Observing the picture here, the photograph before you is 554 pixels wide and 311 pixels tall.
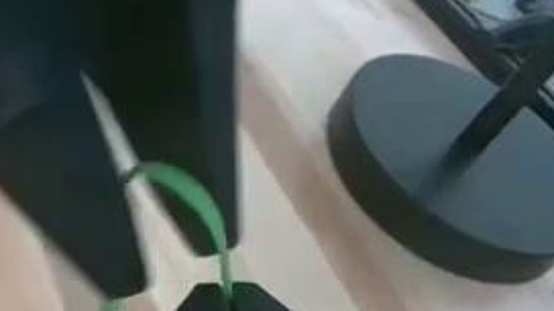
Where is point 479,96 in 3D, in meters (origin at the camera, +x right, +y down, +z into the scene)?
(0.121, -0.035, 0.436)

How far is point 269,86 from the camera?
0.405 m

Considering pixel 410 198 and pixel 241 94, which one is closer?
pixel 410 198

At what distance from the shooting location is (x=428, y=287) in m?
0.342

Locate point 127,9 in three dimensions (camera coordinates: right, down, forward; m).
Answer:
(-0.030, -0.029, 0.131)

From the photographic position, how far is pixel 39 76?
9.5cm

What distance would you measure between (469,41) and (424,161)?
0.192 metres

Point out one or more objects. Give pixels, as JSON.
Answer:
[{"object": "green rubber band", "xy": [200, 198]}]

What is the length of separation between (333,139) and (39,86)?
0.975ft

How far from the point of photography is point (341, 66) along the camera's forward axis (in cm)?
45.3

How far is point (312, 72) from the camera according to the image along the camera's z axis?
17.05 inches

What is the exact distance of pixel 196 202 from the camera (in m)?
0.125

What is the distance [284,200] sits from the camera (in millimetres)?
343

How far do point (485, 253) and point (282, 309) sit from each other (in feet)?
0.892

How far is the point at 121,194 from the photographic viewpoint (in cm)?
10.4

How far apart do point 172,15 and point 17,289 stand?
0.546 feet

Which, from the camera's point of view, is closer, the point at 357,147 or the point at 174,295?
the point at 174,295

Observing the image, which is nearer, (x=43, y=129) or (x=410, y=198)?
(x=43, y=129)
